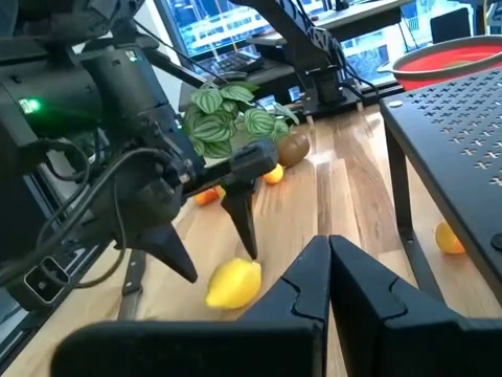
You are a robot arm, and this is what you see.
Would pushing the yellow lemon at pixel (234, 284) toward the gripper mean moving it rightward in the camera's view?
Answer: yes
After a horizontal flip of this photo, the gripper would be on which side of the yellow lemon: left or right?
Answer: left
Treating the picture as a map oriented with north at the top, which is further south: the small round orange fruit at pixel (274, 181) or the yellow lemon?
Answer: the yellow lemon
